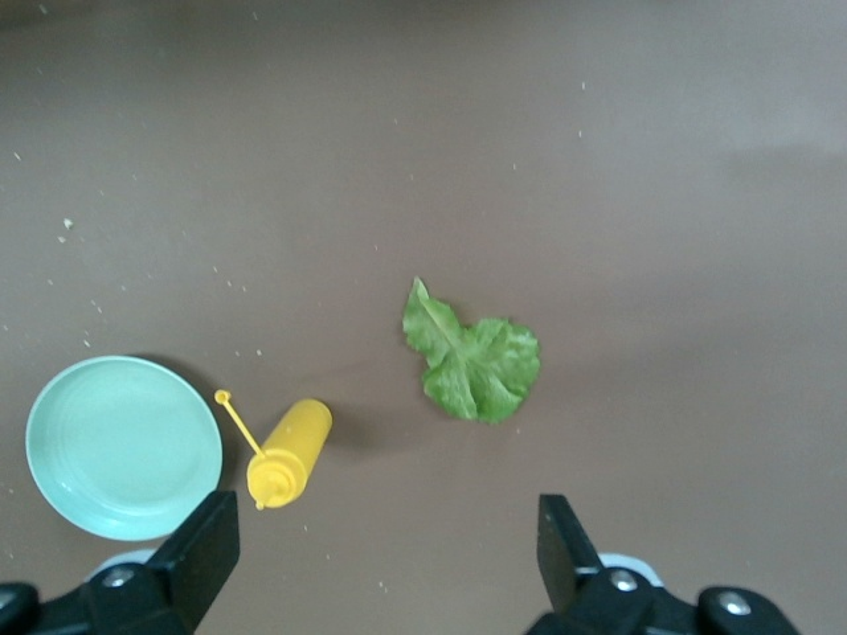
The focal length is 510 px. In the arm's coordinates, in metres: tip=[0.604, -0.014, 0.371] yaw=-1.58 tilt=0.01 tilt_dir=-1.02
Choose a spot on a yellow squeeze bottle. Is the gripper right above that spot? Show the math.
Yellow squeeze bottle: at (281, 468)
Spot straight below the gripper: (411, 338)
Gap right in the picture ~ -0.100 m
Gap up in the picture ~ -0.081 m
Picture right, in the arm's axes = (cos(yaw), sin(yaw)) = (cos(-1.58), sin(-1.58)) = (-0.009, -1.000)
Picture up, in the arm's axes = (-sin(yaw), cos(yaw)) = (1.000, -0.009)
Move = gap right * picture right + gap up * picture up = -0.100 * (-0.009, -1.000) + (-0.081) * (1.000, -0.009) = (-0.080, 0.101) m
New position = tip + move = (0.604, -0.014) + (-0.080, 0.101) = (0.524, 0.087) m
Distance to move = sqrt((-0.080)**2 + 0.101**2) = 0.129 m
Lined up (within 0.02 m)? 0.129 >= 0.02, so no
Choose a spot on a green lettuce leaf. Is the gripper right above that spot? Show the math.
Green lettuce leaf: at (483, 364)
Spot straight below the gripper: (411, 338)
Gap right in the picture ~ 0.074 m
Gap up in the picture ~ -0.028 m
Picture right, in the arm's axes = (cos(yaw), sin(yaw)) = (cos(-1.58), sin(-1.58)) = (-0.009, -1.000)
Picture up, in the arm's axes = (-sin(yaw), cos(yaw)) = (1.000, -0.009)
Move = gap right * picture right + gap up * picture up = 0.074 * (-0.009, -1.000) + (-0.028) * (1.000, -0.009) = (-0.029, -0.074) m
New position = tip + move = (0.604, -0.014) + (-0.029, -0.074) = (0.575, -0.088) m
Distance to move = sqrt((-0.029)**2 + (-0.074)**2) = 0.079 m
Lined up (within 0.02 m)? 0.079 >= 0.02, so no
